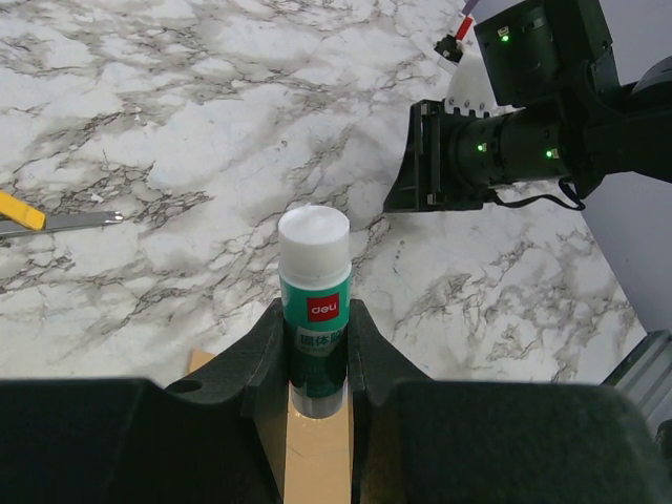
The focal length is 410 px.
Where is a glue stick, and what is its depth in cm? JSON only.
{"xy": [316, 267], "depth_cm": 10.0}
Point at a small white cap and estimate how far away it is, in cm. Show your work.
Location: (313, 231)
Edges: (313, 206), (315, 288)
Size in pixels = √((315 - 313)² + (288 - 206)²) = 82 px
Actual size ≈ 2.0 cm
Distance from the camera = focal length · actual size / size in pixels = 410 · 2.0 / 82 = 10.0 cm
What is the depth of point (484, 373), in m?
0.456
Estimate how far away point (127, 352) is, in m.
0.303
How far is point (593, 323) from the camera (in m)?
0.580
